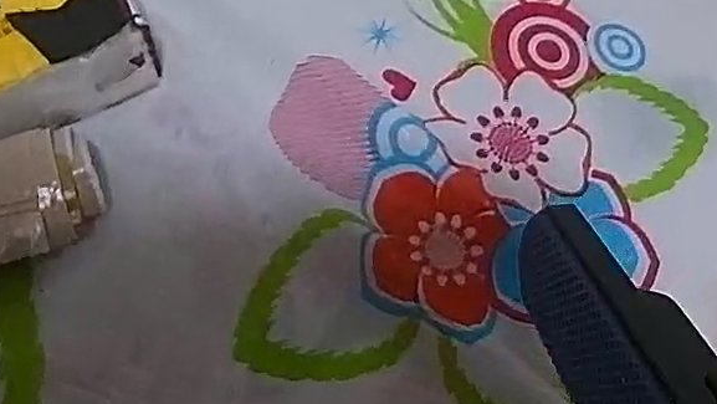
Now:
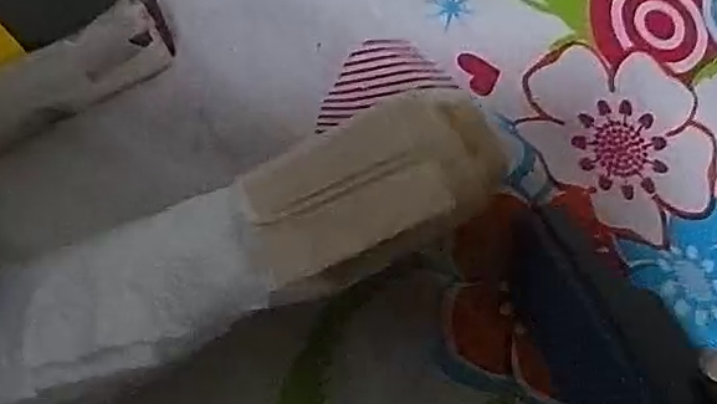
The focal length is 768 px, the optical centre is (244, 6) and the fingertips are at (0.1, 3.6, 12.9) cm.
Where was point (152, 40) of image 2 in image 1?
[145, 61]
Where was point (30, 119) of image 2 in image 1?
[45, 121]
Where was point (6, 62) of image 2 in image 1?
[33, 72]
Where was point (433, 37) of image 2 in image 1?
[363, 57]
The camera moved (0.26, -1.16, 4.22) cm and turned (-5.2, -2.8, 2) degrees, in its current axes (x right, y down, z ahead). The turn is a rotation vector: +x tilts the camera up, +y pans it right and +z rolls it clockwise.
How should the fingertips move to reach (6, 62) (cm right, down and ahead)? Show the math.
Match in image 1: (33, 72)
Lens distortion: small
Corrected for the turn = (33, 72) rotated by (5.2, 2.8, -2) degrees = (75, 8)
Shift in x = 75 − 6 = 69 px
Pixels from centre = 75 − 244 = -169 px
Depth = (focal length × move right − pixels from centre × move ahead) ÷ shift = (768 × 0.26 − (-169) × 4.22) ÷ 69 = (199.68 − (-713.18)) ÷ 69 = 912.86 ÷ 69 = 13.2 cm
Right of the camera = (x − centre x) × depth ÷ focal length = (6 − 244) × 13.2 ÷ 768 = -4.1 cm
Down from the camera = (y − centre y) × depth ÷ focal length = (62 − 6) × 13.2 ÷ 768 = 1.0 cm
From the fingertips = (right, down, depth) − fingertips = (-4.1, 1.0, 13.2) − (0.1, 3.6, 12.9) = (-4.2, -2.6, 0.3) cm
Between the fingers? no
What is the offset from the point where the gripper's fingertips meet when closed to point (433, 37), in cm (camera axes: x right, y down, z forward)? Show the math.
Match in image 1: (363, 57)
Lens distortion: small
Corrected for the turn = (363, 57) rotated by (5.2, 2.8, -2) degrees = (402, -18)
Shift in y = -18 − 37 = -55 px
Pixels from centre = -18 − 6 = -24 px
Depth = (focal length × move down − pixels from centre × move ahead) ÷ shift = (768 × (-1.16) − (-24) × 4.22) ÷ (-55) = (-890.88 − (-101.28)) ÷ (-55) = -789.6 ÷ (-55) = 14.4 cm
Right of the camera = (x − centre x) × depth ÷ focal length = (433 − 244) × 14.4 ÷ 768 = 3.5 cm
Down from the camera = (y − centre y) × depth ÷ focal length = (37 − 6) × 14.4 ÷ 768 = 0.6 cm
From the fingertips = (right, down, depth) − fingertips = (3.5, 0.6, 14.4) − (0.1, 3.6, 12.9) = (3.4, -3.0, 1.5) cm
Between the fingers? no
